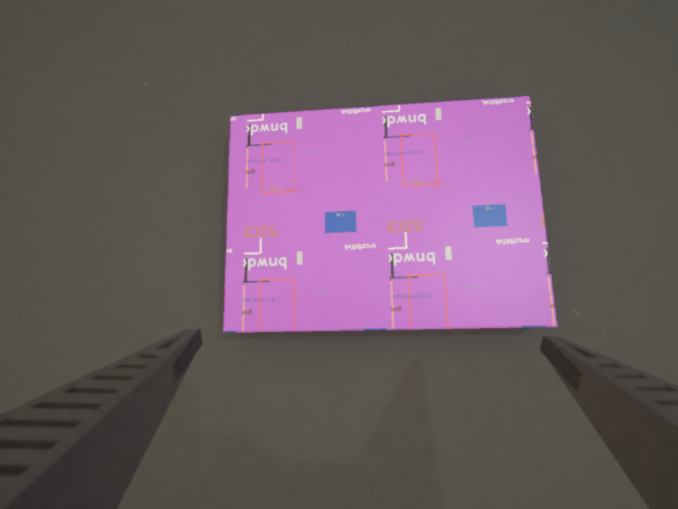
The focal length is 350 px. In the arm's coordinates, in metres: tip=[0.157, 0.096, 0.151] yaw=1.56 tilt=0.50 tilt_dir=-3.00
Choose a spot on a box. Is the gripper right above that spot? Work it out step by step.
Box: at (387, 220)
Spot straight below the gripper: (370, 328)
Gap right in the picture ≈ 0.008 m
Gap up in the picture ≈ 0.054 m
Picture right, in the arm's axes = (cos(yaw), sin(yaw)) = (cos(1.56), sin(1.56)) = (0.011, 1.000)
Picture up, in the arm's axes = (-sin(yaw), cos(yaw)) = (-1.000, 0.011)
Move = gap right × picture right + gap up × picture up = 0.008 × (0.011, 1.000) + 0.054 × (-1.000, 0.011) = (-0.054, 0.009) m
Goal = tip + move = (0.157, 0.096) + (-0.054, 0.009) = (0.103, 0.105) m
Distance to move = √((-0.054)² + 0.009²) = 0.055 m
Lined up (within 0.02 m)? 0.055 ≥ 0.02, so no
